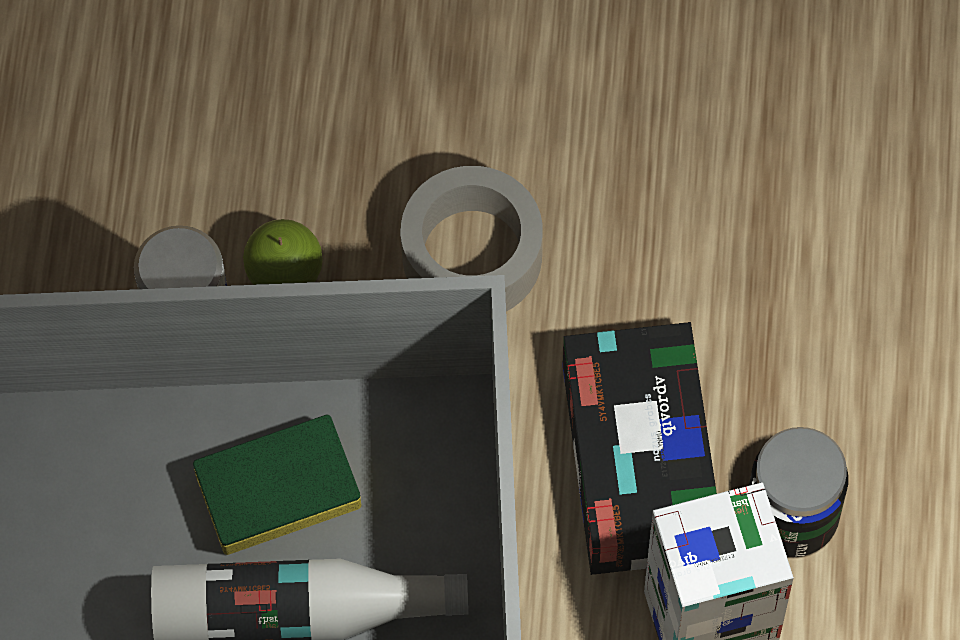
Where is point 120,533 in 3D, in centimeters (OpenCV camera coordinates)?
(-27.1, 16.1, 270.1)

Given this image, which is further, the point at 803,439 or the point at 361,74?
the point at 361,74

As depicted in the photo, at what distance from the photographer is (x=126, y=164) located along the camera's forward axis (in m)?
2.822

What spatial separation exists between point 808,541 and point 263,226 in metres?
0.481

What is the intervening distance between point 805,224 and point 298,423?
16.77 inches

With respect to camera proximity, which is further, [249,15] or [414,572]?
[249,15]

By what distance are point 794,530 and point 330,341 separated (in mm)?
372

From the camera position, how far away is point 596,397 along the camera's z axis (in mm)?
2676

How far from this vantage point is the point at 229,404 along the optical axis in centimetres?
274.0

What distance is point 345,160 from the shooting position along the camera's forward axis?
2.822 metres

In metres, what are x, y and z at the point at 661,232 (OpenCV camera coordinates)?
(0.141, -0.068, 2.796)

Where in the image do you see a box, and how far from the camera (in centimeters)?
(634, 435), 266.4 centimeters

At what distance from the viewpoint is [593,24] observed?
9.404ft

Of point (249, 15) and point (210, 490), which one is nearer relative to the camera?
point (210, 490)

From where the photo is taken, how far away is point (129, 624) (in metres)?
2.673

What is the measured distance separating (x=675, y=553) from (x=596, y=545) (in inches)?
5.46

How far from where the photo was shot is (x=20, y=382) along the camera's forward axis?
8.945ft

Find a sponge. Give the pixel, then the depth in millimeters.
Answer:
[277,484], 2685 millimeters

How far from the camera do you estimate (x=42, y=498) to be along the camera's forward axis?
2.712 metres
